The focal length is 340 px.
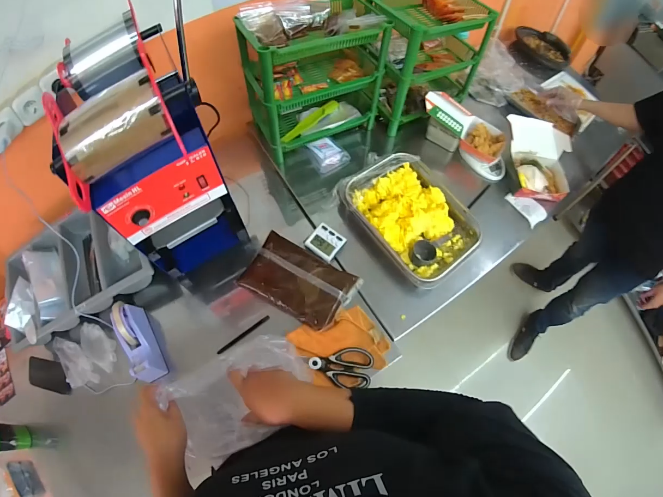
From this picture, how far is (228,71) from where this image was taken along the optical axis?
75.4cm

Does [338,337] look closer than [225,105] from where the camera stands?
Yes

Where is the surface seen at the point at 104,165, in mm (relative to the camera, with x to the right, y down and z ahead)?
(-277, -98, 328)

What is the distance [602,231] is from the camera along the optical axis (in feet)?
3.80

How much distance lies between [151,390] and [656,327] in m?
2.39

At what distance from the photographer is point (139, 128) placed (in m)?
0.32

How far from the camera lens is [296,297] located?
2.173ft

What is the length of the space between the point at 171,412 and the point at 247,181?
2.446 feet

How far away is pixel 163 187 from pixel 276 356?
12.06 inches

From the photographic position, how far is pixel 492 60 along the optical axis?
96.2 cm

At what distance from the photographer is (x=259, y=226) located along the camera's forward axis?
3.533 ft

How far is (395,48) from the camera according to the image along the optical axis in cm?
71.9

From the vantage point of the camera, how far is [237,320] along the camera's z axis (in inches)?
42.41

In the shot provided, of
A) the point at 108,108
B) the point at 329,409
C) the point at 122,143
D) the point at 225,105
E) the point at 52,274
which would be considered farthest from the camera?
the point at 225,105

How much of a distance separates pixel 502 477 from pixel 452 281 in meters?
0.54

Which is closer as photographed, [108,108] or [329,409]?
[108,108]

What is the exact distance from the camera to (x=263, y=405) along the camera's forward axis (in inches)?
16.53

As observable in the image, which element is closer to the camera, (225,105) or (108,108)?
(108,108)

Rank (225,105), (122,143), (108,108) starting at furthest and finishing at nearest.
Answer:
(225,105) → (122,143) → (108,108)

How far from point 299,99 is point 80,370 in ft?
2.69

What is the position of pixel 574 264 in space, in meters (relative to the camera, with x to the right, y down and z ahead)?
(1.144, 0.082, 1.276)

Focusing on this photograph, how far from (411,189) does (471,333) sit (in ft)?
4.10

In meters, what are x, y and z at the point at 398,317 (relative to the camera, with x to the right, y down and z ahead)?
(0.140, 0.145, 0.680)
